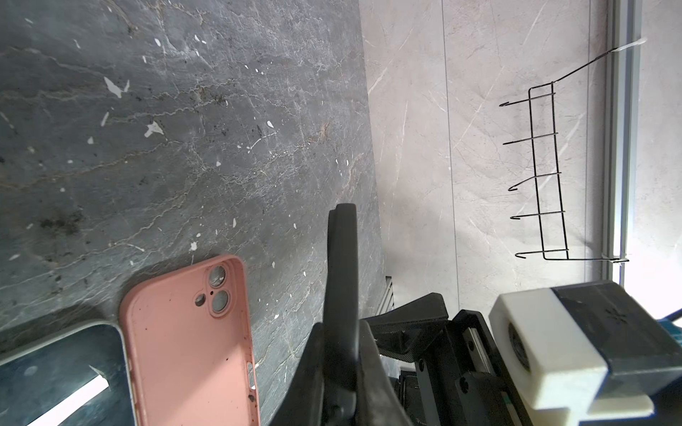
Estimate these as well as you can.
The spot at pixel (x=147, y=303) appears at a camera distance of 13.3 centimeters.
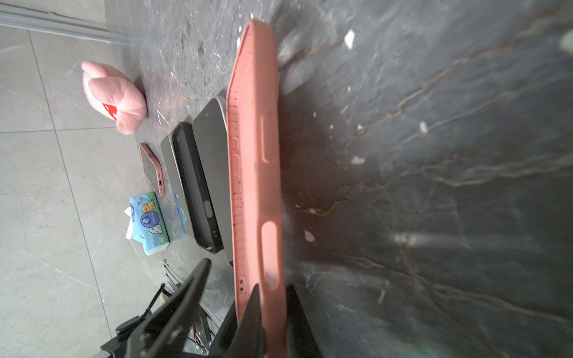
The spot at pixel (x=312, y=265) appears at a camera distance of 12.4 centimeters.
